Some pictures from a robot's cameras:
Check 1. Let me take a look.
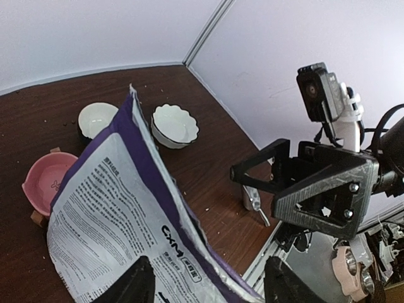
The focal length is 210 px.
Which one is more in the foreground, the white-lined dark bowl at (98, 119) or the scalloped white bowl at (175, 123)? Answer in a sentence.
Between the scalloped white bowl at (175, 123) and the white-lined dark bowl at (98, 119), the nearer to the camera turns out to be the white-lined dark bowl.
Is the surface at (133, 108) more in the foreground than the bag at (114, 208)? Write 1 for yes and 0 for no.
1
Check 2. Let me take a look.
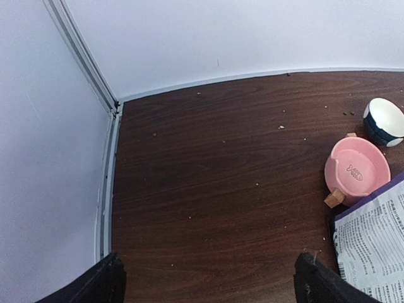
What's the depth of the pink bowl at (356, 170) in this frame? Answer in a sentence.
The pink bowl at (356, 170) has a depth from the camera of 325 millimetres.
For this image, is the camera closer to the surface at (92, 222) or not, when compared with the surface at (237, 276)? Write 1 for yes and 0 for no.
0
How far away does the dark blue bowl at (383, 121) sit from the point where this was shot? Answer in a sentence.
The distance between the lens and the dark blue bowl at (383, 121) is 371 millimetres.
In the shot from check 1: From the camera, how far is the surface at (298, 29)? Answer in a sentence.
From the lens, the surface at (298, 29) is about 590 millimetres away.
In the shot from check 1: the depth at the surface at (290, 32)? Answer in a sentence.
The depth of the surface at (290, 32) is 608 millimetres.
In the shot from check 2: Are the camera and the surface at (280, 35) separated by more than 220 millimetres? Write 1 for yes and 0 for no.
1
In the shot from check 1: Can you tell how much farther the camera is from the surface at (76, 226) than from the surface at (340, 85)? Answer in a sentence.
The distance from the camera to the surface at (76, 226) minus the distance to the surface at (340, 85) comes out to 48 millimetres.
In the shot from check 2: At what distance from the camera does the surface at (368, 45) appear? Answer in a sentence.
The surface at (368, 45) appears at a camera distance of 453 millimetres.
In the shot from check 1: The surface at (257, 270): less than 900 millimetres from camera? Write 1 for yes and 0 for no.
1
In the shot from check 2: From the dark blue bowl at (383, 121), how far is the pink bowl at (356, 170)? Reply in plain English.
Straight-line distance, the dark blue bowl at (383, 121) to the pink bowl at (356, 170): 179 millimetres.
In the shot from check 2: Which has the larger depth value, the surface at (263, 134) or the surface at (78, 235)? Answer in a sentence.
For the surface at (263, 134) versus the surface at (78, 235), the deeper object is the surface at (263, 134).
